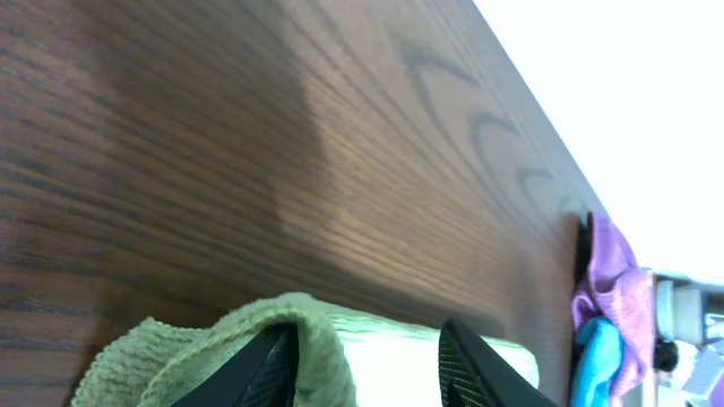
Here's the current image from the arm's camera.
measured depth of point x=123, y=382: 115 millimetres.
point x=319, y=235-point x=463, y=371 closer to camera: Point x=463, y=371.
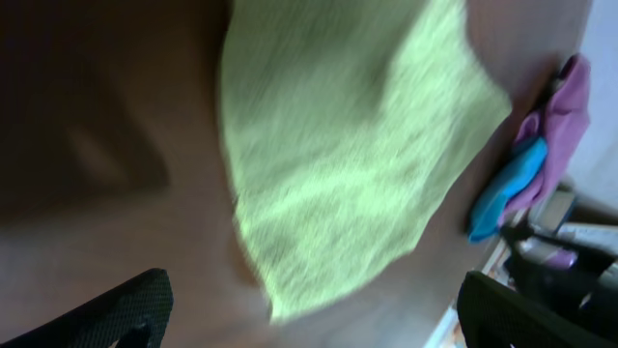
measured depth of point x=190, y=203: 131 millimetres.
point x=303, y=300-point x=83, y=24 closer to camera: Point x=83, y=24.
